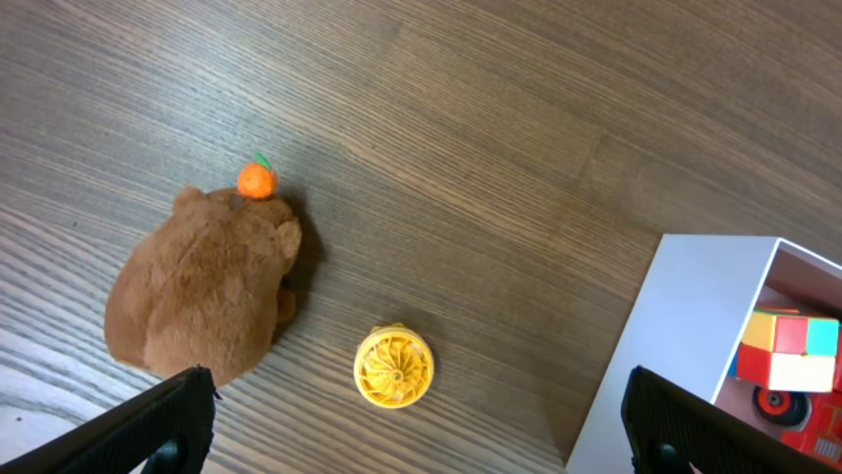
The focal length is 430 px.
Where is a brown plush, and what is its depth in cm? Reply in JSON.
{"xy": [200, 307], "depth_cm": 19.9}
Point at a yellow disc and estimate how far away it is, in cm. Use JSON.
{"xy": [392, 362], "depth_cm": 26.9}
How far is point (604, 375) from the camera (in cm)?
31.6
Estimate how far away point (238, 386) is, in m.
0.283
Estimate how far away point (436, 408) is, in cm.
30.1
